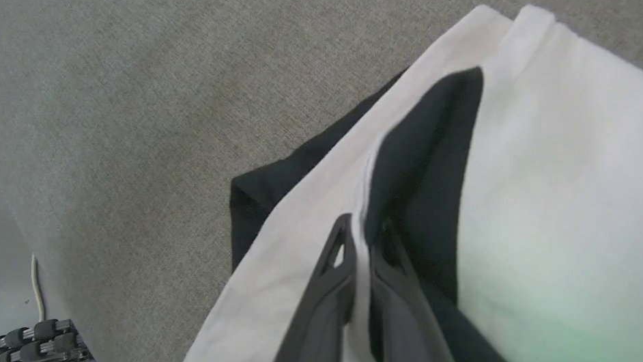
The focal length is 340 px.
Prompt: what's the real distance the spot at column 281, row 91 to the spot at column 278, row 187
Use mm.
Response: Approximately 48 mm.

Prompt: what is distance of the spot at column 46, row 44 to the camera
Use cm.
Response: Approximately 22.7 cm.

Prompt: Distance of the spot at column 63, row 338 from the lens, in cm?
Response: Approximately 47.4 cm.

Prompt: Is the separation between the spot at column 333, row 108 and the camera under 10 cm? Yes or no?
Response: No.

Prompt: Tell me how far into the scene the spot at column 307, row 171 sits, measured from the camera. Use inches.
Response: Approximately 6.0 in.

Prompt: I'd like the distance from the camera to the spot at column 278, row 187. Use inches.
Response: Approximately 6.1 in.

